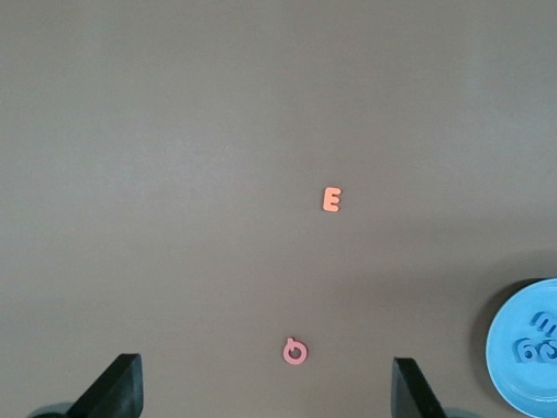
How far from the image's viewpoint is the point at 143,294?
24.00 inches

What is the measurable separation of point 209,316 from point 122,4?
44.8 centimetres

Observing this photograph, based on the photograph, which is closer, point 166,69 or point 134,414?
point 134,414

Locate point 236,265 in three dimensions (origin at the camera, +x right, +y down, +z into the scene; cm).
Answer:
(-5.8, 8.0, 60.0)

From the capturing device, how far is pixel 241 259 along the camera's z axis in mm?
599

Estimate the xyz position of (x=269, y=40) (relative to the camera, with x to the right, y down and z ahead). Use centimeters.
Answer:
(-1.2, -23.0, 58.6)

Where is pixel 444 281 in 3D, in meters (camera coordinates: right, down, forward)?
(0.232, 0.101, 0.584)

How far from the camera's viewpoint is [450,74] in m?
0.573

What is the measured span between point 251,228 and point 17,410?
0.438 m

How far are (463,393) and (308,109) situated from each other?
0.456 metres

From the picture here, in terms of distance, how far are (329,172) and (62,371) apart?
0.480 m

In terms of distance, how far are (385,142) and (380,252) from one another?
15.2 cm

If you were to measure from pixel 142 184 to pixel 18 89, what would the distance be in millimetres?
219

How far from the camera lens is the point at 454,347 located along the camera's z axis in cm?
58.6

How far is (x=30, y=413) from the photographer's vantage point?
62.7cm

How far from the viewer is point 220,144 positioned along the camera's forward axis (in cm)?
59.5

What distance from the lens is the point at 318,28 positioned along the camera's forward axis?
0.581 metres

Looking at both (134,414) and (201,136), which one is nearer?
(134,414)

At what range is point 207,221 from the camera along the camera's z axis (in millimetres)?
600

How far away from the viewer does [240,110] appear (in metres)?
0.591
